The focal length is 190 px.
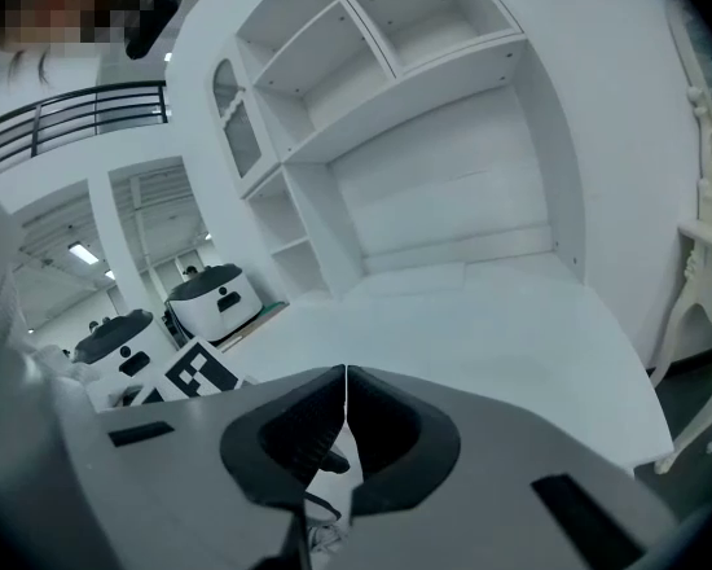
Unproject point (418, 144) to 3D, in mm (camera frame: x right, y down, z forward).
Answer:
(205, -446, 526)

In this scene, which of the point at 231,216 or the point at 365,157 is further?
the point at 231,216

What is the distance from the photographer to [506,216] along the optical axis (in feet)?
1.629

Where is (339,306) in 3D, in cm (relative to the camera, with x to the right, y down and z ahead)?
(-5.4, 7.3, 65.5)

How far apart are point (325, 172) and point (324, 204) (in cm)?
14.0

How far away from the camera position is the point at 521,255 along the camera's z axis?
20.03 inches

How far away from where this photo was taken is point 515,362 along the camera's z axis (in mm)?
247

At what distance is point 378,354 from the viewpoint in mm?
388

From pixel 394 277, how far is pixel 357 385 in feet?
2.074

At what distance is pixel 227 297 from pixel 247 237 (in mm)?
467

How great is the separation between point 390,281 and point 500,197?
1.476 ft

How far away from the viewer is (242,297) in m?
1.183

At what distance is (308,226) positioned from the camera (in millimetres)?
603

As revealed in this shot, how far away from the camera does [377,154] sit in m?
0.602

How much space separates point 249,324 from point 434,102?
4.485 ft

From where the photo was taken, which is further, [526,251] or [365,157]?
[365,157]

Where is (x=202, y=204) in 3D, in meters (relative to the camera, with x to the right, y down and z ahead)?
(-1.494, -0.777, 1.504)

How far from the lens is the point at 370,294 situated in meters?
0.655

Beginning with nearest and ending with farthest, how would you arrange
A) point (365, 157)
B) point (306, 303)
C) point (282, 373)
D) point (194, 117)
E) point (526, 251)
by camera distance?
1. point (282, 373)
2. point (526, 251)
3. point (365, 157)
4. point (306, 303)
5. point (194, 117)

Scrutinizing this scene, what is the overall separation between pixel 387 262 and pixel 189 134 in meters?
2.141

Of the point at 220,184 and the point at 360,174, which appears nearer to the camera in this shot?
the point at 360,174

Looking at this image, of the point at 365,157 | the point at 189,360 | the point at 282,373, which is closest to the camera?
the point at 189,360

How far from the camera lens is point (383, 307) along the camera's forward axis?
548 millimetres
